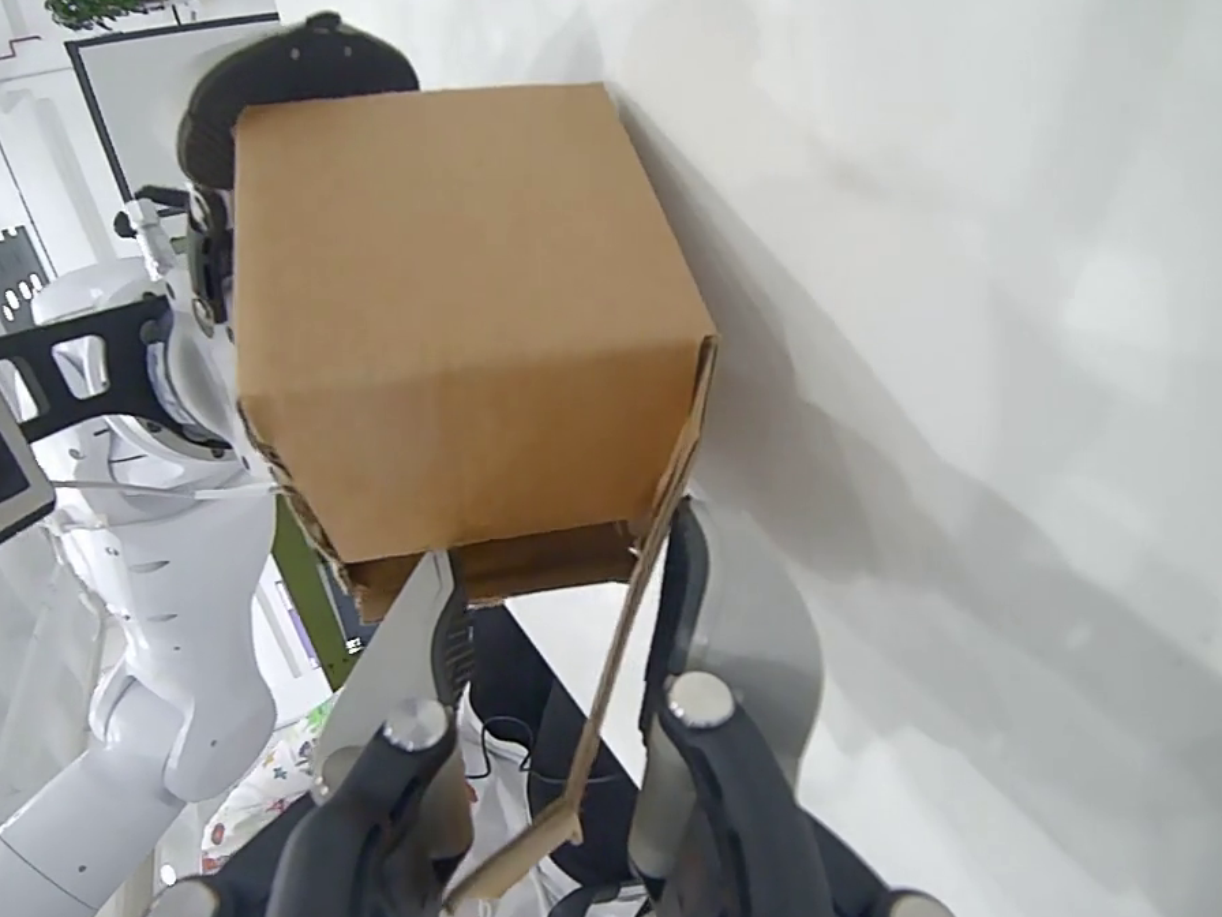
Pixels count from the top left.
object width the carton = 0.07m
